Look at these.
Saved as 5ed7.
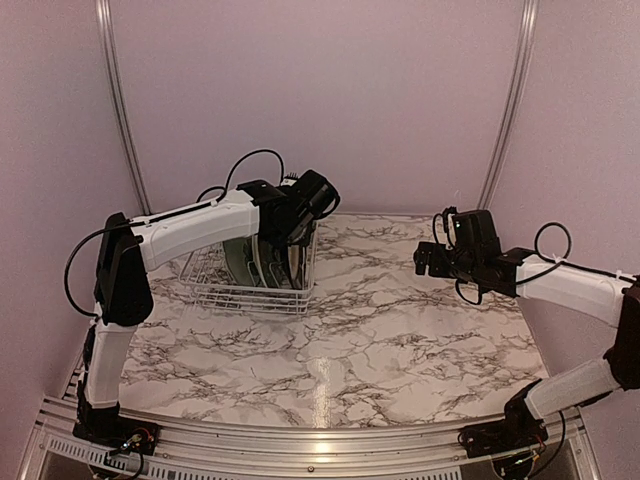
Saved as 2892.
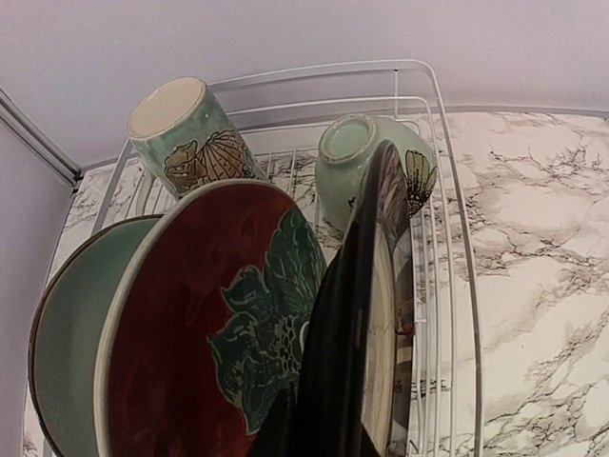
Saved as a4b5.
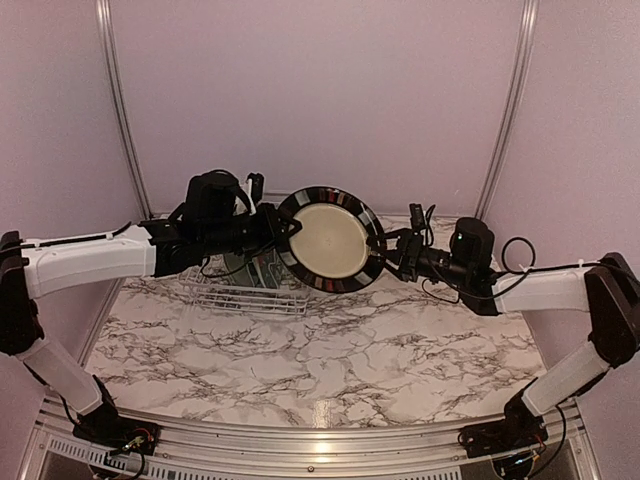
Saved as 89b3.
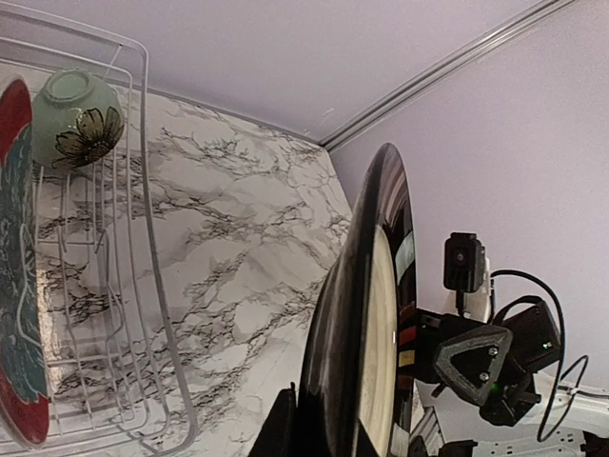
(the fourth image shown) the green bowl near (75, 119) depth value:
0.234 meters
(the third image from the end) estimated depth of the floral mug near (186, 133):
0.213 meters
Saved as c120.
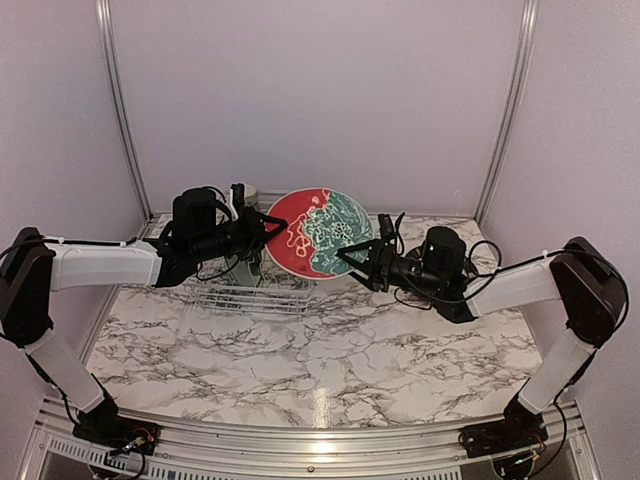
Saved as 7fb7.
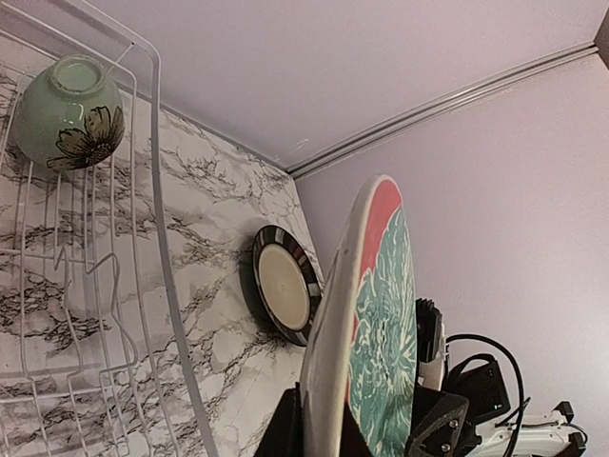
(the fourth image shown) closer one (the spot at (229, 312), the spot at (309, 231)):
The spot at (229, 312)
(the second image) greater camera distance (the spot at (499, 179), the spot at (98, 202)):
The spot at (98, 202)
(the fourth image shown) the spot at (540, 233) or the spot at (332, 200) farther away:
The spot at (332, 200)
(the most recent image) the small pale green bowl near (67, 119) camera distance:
0.198 meters
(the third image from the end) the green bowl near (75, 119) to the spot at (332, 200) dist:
0.557 meters
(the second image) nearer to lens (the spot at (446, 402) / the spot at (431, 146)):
The spot at (446, 402)
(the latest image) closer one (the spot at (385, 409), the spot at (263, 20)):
The spot at (385, 409)
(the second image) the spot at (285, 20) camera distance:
0.294 meters
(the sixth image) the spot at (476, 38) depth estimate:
0.503 meters
